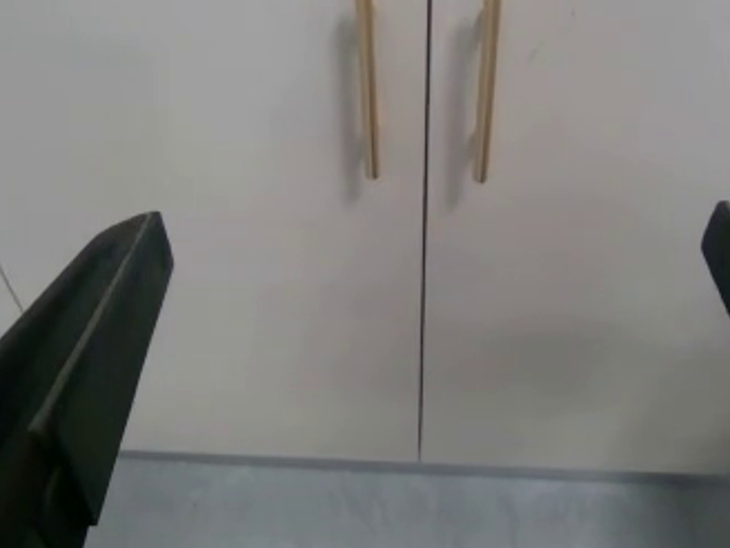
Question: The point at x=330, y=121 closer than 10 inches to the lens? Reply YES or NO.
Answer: NO

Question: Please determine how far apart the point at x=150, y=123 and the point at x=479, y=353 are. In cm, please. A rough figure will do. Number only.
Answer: 36

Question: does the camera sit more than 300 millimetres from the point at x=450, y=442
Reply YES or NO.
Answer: YES

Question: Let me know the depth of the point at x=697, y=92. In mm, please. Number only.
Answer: 476

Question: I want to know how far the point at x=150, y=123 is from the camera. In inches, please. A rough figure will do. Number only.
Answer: 20

